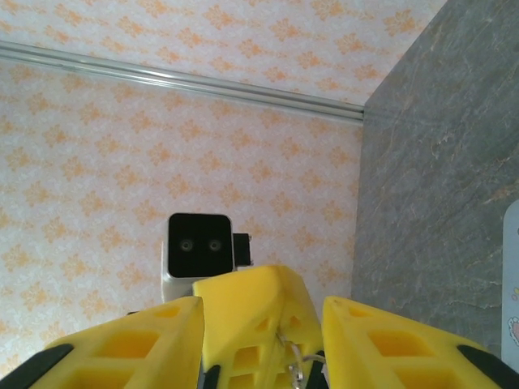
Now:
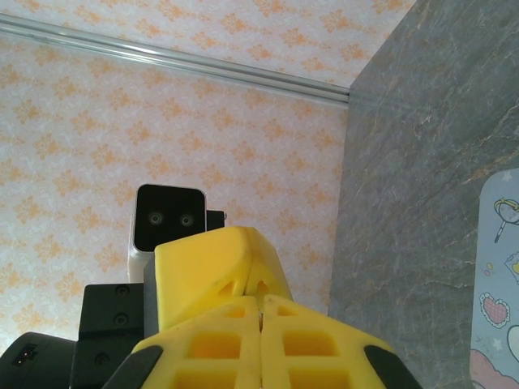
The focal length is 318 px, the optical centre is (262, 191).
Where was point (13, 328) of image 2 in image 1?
[40, 346]
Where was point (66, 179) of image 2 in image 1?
[91, 200]
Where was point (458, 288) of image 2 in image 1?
[484, 309]
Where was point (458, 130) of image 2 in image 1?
[476, 151]
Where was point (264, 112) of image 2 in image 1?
[280, 131]
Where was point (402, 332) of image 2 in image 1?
hidden
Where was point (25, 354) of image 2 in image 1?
moved
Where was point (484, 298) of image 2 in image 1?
[512, 323]
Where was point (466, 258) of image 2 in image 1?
[491, 278]
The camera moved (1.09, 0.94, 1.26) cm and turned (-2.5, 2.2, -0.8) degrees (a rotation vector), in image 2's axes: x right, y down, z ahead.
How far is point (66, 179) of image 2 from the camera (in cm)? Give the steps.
In image 1: (91, 200)
Lens distortion: small
Without the rotation = (91, 200) rotated by (2.5, -2.2, 0.8) degrees = (75, 184)
Disparity in x = 75 − 66 = 9 px, too small to triangulate
Estimated depth ≈ 68.1 cm
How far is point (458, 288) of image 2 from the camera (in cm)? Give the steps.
In image 1: (484, 309)
Lens distortion: small
Without the rotation = (484, 309) rotated by (2.5, -2.2, 0.8) degrees = (462, 294)
Disparity in y = 294 − 288 = 6 px, too small to triangulate
Estimated depth ≈ 29.9 cm
